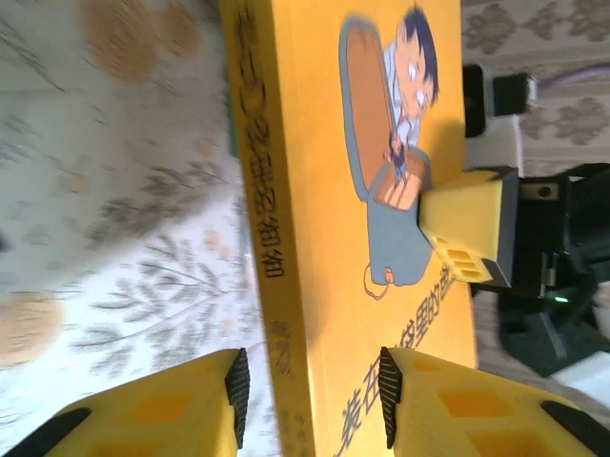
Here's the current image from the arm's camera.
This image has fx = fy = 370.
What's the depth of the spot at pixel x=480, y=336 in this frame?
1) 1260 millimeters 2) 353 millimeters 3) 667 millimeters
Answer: 3) 667 millimeters
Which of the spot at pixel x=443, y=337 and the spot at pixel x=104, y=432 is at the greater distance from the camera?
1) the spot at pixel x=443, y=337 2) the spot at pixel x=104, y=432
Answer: 1) the spot at pixel x=443, y=337
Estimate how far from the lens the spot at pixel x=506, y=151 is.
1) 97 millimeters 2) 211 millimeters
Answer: 2) 211 millimeters
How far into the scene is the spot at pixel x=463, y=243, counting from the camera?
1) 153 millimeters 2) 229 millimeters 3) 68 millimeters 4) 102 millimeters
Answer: 1) 153 millimeters
